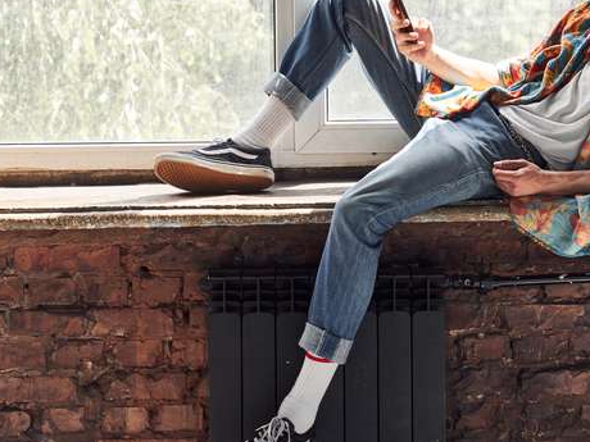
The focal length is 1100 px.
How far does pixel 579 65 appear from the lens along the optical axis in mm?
2555

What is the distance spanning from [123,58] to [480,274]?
1065 mm

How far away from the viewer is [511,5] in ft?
9.17

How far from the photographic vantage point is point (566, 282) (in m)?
2.56

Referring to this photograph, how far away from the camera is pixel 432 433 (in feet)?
8.31

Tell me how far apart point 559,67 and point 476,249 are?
48cm

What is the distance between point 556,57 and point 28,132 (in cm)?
136

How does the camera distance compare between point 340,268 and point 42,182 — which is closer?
point 340,268

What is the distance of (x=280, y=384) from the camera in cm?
254

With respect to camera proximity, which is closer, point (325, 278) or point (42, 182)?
point (325, 278)

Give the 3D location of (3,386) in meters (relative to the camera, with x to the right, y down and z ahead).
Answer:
(-0.68, 0.39, 2.65)

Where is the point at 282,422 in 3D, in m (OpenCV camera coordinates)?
(-0.03, 0.43, 2.42)

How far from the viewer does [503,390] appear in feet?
8.55

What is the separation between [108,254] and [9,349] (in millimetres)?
323

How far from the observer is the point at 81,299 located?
2.63 metres

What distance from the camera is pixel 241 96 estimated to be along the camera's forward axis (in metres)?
2.87

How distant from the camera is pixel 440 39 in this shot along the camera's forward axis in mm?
2821

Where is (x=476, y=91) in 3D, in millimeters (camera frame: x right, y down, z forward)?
(430, -307, 2585)

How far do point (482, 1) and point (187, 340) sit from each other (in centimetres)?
113

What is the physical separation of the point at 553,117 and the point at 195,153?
0.85 m
